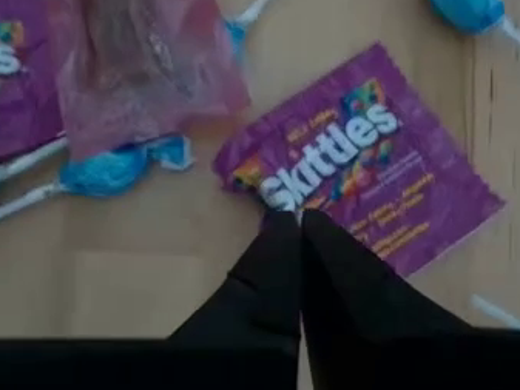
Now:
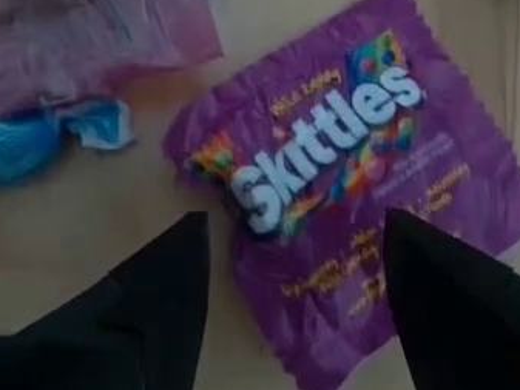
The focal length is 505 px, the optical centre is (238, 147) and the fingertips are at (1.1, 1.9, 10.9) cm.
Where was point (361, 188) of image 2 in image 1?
[353, 192]
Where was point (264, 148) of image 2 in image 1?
[283, 166]
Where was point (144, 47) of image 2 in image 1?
[200, 102]
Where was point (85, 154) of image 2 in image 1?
[162, 173]
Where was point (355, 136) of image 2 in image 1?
[348, 155]
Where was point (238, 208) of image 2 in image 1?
[264, 207]
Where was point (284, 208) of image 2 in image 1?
[298, 206]
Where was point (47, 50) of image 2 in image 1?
[138, 106]
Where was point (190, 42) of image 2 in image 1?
[230, 98]
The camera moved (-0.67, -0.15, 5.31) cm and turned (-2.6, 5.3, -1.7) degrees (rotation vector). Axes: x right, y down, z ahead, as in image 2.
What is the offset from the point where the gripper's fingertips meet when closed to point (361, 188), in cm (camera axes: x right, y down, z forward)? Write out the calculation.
Same point in image 1: (353, 192)
Lens distortion: small
Without the rotation = (353, 192) rotated by (2.6, -5.3, 1.7) degrees = (303, 171)
Parallax in x = 303 − 361 = -58 px
Pixels from centre = 303 − 238 = 65 px
Depth = (focal length × move right − pixels from centre × move ahead) ÷ parallax = (505 × (-0.67) − 65 × 5.31) ÷ (-58) = (-338.35 − 345.15) ÷ (-58) = -683.5 ÷ (-58) = 11.8 cm
Right of the camera = (x − centre x) × depth ÷ focal length = (361 − 238) × 11.8 ÷ 505 = 2.9 cm
Down from the camera = (y − centre y) × depth ÷ focal length = (188 − 147) × 11.8 ÷ 505 = 1.0 cm
Offset = (right, down, depth) − fingertips = (2.9, 1.0, 11.8) − (1.1, 1.9, 10.9) = (1.8, -0.9, 0.9) cm
Between the fingers? maybe
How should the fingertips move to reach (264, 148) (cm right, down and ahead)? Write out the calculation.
Same point in image 1: (283, 166)
Lens distortion: small
Without the rotation = (283, 166) rotated by (2.6, -5.3, 1.7) degrees = (236, 144)
Parallax in x = 236 − 264 = -28 px
Pixels from centre = 236 − 238 = -2 px
Depth = (focal length × move right − pixels from centre × move ahead) ÷ parallax = (505 × (-0.67) − (-2) × 5.31) ÷ (-28) = (-338.35 − (-10.62)) ÷ (-28) = -327.73 ÷ (-28) = 11.7 cm
Right of the camera = (x − centre x) × depth ÷ focal length = (264 − 238) × 11.7 ÷ 505 = 0.6 cm
Down from the camera = (y − centre y) × depth ÷ focal length = (148 − 147) × 11.7 ÷ 505 = 0.0 cm
Offset = (right, down, depth) − fingertips = (0.6, 0.0, 11.7) − (1.1, 1.9, 10.9) = (-0.5, -1.9, 0.8) cm
Between the fingers? maybe
